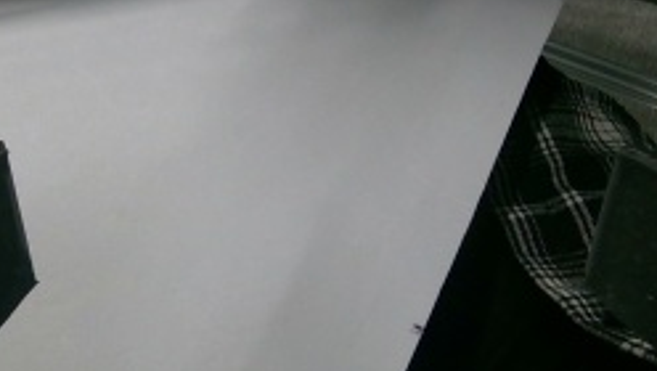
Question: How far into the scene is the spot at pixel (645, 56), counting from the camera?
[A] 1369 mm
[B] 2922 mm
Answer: A

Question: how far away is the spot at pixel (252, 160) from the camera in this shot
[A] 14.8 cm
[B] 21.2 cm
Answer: B

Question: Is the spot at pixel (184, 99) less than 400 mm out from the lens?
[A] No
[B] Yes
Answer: B

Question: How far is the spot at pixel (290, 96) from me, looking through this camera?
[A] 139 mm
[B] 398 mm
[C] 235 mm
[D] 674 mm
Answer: C

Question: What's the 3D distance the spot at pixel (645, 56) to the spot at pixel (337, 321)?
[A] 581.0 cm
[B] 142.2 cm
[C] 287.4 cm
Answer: B

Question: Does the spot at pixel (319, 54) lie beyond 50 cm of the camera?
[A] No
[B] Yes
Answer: A

